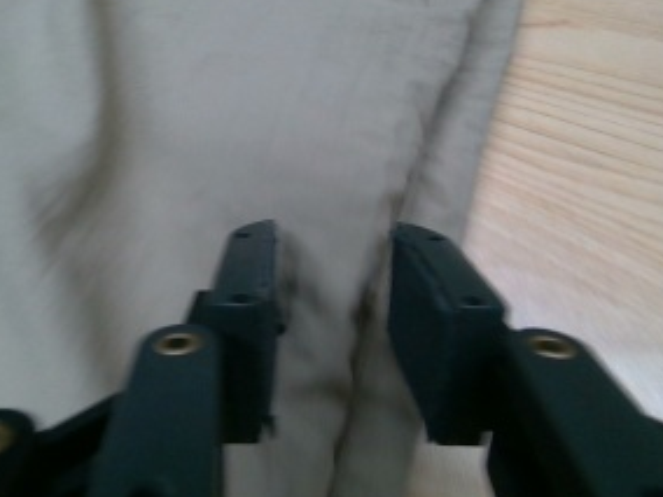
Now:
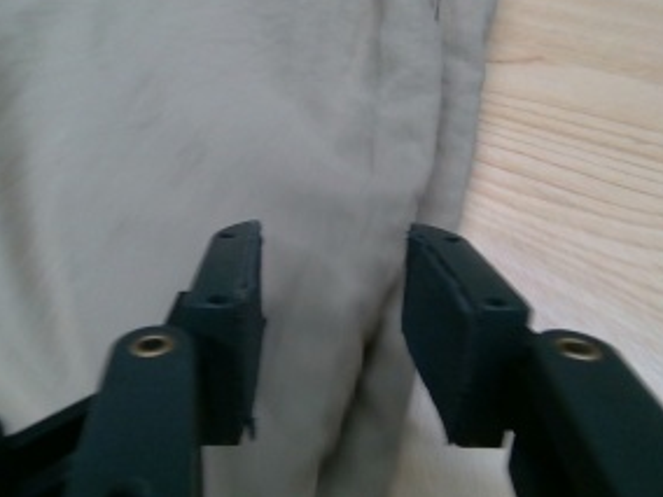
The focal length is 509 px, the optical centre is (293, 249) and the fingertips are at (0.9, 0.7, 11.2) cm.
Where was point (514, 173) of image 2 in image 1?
[541, 135]
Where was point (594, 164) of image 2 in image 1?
[623, 126]
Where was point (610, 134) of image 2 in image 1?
[639, 96]
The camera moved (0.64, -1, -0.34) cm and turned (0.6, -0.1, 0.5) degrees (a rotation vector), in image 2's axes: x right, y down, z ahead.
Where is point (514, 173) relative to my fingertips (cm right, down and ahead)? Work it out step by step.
Same point in image 1: (541, 135)
Lens distortion: small
Without the rotation = (541, 135) rotated by (-0.6, 0.1, -0.5) degrees = (541, 138)
Disparity in y = 138 − 173 = -35 px
Pixels from centre = 138 − 249 = -111 px
Depth = (focal length × move down − pixels from centre × move ahead) / disparity = (509 × (-1) − (-111) × (-0.34)) / (-35) = (-509 − 37.74) / (-35) = -546.74 / (-35) = 15.6 cm
Right of the camera = (x − centre x) × depth / focal length = (514 − 293) × 15.6 / 509 = 6.8 cm
Down from the camera = (y − centre y) × depth / focal length = (173 − 249) × 15.6 / 509 = -2.3 cm
From the fingertips = (right, down, depth) − fingertips = (6.8, -2.3, 15.6) − (0.9, 0.7, 11.2) = (5.9, -3.0, 4.4) cm
Between the fingers? no
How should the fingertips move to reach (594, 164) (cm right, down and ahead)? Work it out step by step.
Same point in image 1: (623, 126)
Lens distortion: small
Without the rotation = (623, 126) rotated by (-0.6, 0.1, -0.5) degrees = (622, 129)
Disparity in y = 129 − 164 = -35 px
Pixels from centre = 129 − 249 = -120 px
Depth = (focal length × move down − pixels from centre × move ahead) / disparity = (509 × (-1) − (-120) × (-0.34)) / (-35) = (-509 − 40.8) / (-35) = -549.8 / (-35) = 15.7 cm
Right of the camera = (x − centre x) × depth / focal length = (594 − 293) × 15.7 / 509 = 9.3 cm
Down from the camera = (y − centre y) × depth / focal length = (164 − 249) × 15.7 / 509 = -2.6 cm
From the fingertips = (right, down, depth) − fingertips = (9.3, -2.6, 15.7) − (0.9, 0.7, 11.2) = (8.4, -3.3, 4.5) cm
Between the fingers? no
